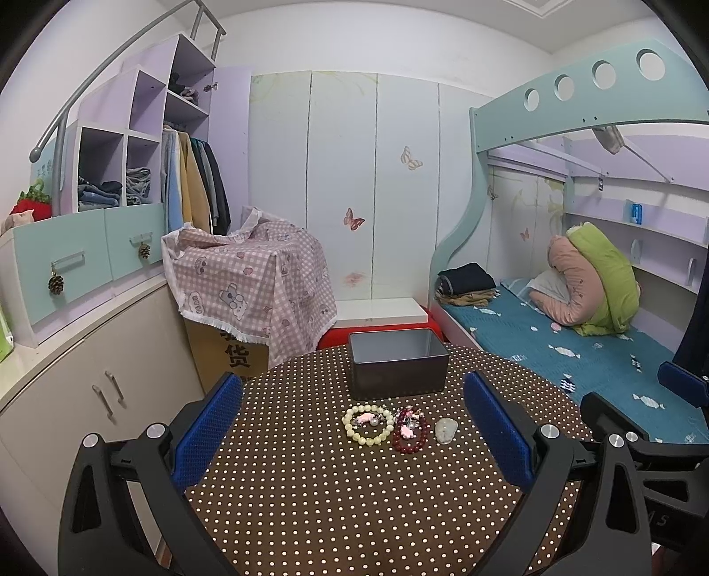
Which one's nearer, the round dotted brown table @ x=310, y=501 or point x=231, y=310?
round dotted brown table @ x=310, y=501
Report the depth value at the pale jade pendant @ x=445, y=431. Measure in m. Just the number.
0.310
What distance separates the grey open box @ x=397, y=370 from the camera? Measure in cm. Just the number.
37.6
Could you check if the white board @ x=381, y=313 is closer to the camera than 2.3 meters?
Yes.
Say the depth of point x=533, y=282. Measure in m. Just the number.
1.452
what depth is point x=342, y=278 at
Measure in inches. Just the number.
67.1
